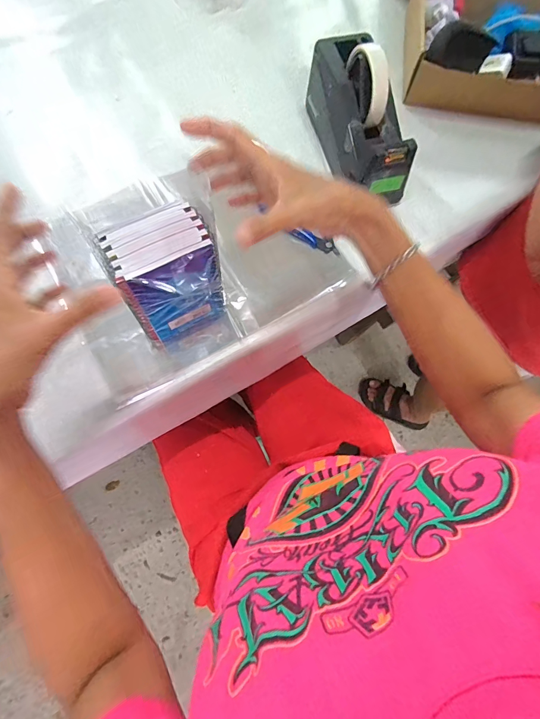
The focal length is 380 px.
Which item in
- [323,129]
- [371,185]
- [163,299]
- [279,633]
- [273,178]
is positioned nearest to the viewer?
[279,633]

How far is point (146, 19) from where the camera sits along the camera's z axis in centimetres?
58.9

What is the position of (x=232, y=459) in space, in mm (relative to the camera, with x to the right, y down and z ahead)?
(-60, 161, 604)

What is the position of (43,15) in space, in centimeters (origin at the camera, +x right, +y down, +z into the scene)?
(-35.3, -53.8, 58.7)

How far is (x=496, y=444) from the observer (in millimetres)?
337

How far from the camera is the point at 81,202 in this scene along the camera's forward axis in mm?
508

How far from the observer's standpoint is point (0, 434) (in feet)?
0.844

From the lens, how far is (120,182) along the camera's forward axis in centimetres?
53.1

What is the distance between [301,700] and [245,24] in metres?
0.786

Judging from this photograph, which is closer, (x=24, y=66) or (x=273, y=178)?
(x=273, y=178)

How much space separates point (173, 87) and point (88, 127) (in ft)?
0.461

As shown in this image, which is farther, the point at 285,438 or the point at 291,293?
the point at 285,438

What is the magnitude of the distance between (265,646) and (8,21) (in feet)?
2.832

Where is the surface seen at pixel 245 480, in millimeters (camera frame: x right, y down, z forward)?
(-38, 190, 590)

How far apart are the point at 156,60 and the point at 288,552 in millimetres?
690

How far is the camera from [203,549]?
1.706 feet

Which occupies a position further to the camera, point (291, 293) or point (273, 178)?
point (291, 293)

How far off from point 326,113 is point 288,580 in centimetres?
52.9

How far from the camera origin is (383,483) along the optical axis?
0.287 m

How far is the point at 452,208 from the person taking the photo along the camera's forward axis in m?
0.534

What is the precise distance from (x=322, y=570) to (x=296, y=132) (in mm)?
552

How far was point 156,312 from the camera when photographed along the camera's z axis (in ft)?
1.260

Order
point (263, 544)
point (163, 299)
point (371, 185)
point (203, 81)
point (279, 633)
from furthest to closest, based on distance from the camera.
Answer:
point (203, 81), point (371, 185), point (163, 299), point (263, 544), point (279, 633)
